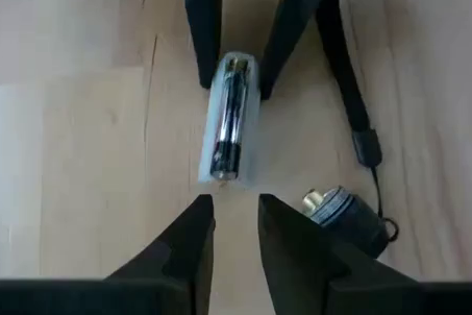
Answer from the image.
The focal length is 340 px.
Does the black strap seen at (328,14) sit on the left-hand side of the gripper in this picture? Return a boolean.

false

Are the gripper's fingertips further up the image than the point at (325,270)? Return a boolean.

true

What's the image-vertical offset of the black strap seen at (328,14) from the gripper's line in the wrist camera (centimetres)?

up by 6.1 centimetres

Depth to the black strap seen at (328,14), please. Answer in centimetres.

15.0 centimetres

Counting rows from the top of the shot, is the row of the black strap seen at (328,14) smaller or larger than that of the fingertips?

smaller

